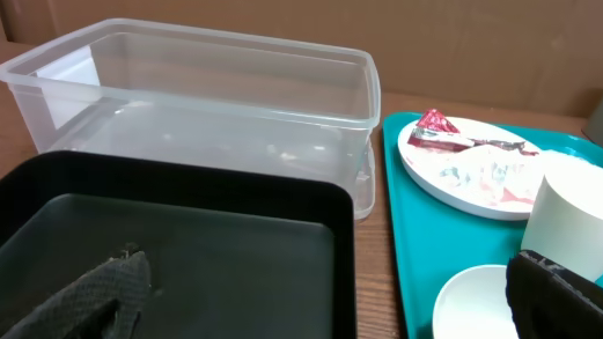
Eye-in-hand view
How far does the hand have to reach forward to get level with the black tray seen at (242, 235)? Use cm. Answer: 17.3 centimeters.
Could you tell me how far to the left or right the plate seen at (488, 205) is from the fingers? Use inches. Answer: Right 6.1 inches.
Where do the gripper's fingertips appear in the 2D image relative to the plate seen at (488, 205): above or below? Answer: Below.
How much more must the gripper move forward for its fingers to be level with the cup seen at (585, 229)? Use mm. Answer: 136 millimeters.
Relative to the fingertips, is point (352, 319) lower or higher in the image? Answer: Lower.
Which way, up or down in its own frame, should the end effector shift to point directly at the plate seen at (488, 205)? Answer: Down.
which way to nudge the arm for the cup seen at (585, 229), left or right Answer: Right.
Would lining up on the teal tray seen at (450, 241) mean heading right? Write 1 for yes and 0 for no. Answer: 1
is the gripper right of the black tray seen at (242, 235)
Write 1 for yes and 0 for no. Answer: 1
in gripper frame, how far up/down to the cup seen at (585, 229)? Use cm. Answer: Down 10.6 centimeters.
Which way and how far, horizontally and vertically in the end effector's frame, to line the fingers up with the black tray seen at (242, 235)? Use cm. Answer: Left 7.3 centimeters, down 14.4 centimeters.
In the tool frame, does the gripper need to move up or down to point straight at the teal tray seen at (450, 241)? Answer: Down.
